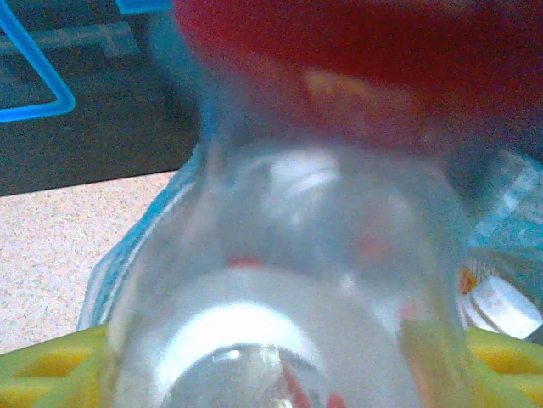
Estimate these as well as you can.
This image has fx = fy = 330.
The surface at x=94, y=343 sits 7.2 centimeters from the camera.
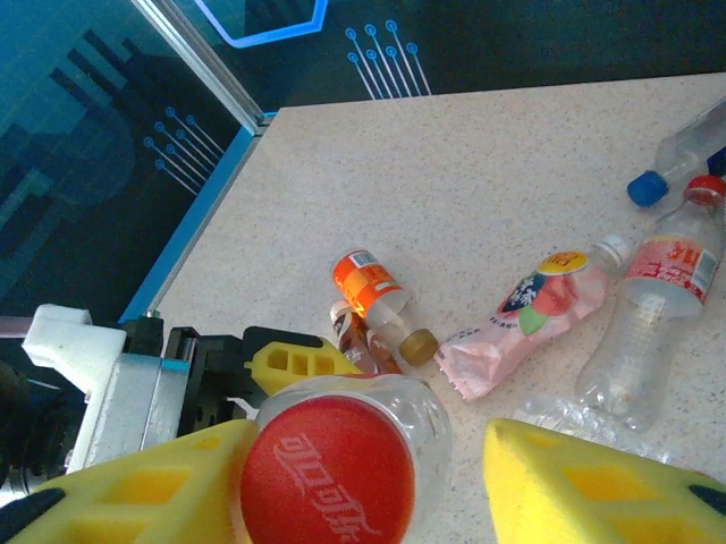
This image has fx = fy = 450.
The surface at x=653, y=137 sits 49.5 centimeters from the camera.
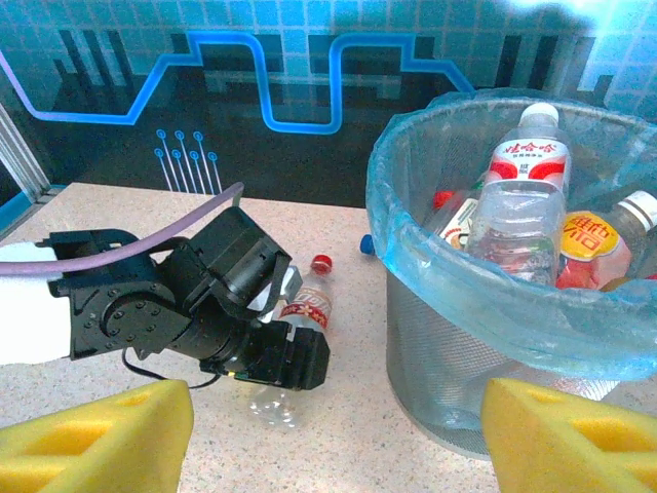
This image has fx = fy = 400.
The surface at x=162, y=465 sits 7.9 centimeters from the camera.
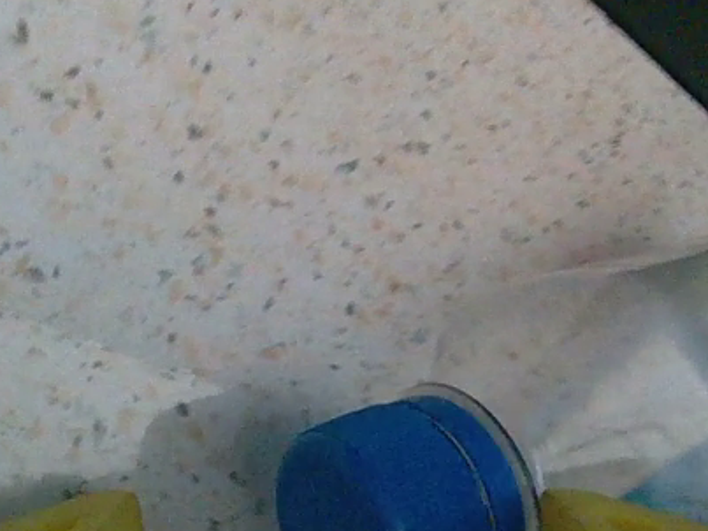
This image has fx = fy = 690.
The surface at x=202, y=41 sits 11.7 centimeters from the camera.
